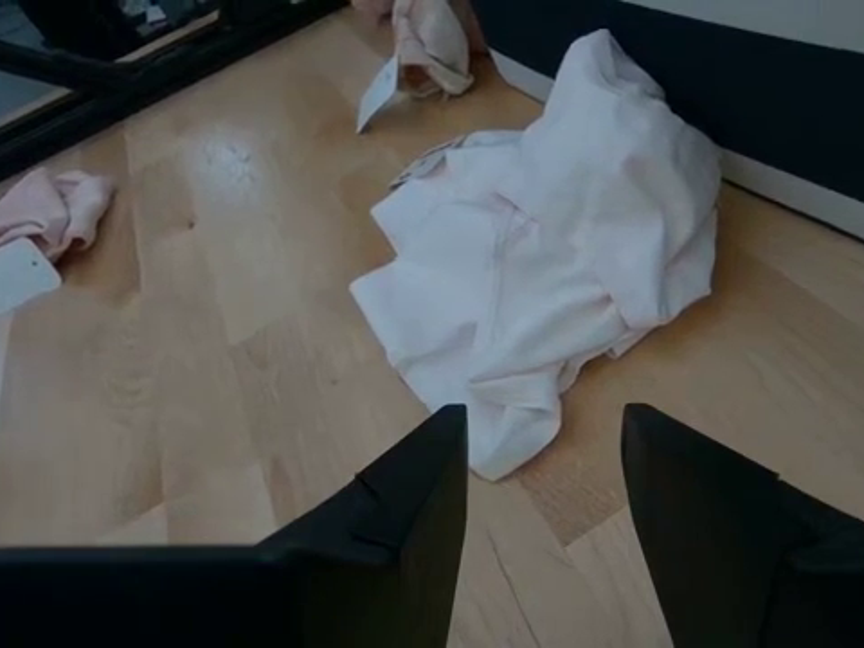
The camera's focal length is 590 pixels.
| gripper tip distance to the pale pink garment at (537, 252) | 5 in |
